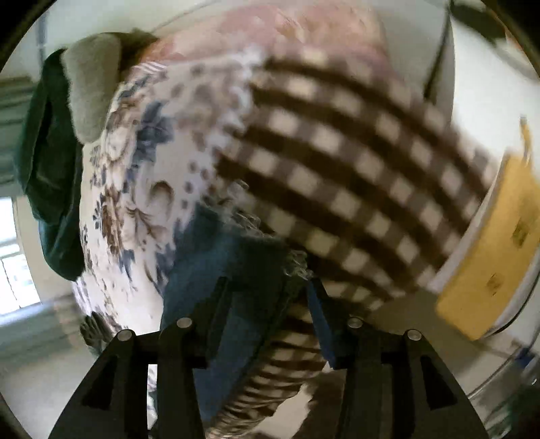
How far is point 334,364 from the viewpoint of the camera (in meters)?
0.059

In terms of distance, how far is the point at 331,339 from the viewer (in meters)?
0.067

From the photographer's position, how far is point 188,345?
6.0 cm

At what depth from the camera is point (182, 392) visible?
37 millimetres

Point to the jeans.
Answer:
[236, 266]

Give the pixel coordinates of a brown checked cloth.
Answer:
[338,161]

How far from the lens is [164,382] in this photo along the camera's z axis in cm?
3.9

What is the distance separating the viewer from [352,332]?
0.212ft

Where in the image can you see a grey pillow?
(91, 84)

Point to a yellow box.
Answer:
(489, 253)

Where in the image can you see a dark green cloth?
(50, 161)

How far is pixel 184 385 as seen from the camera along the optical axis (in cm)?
3.9

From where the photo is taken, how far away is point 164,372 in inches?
1.67
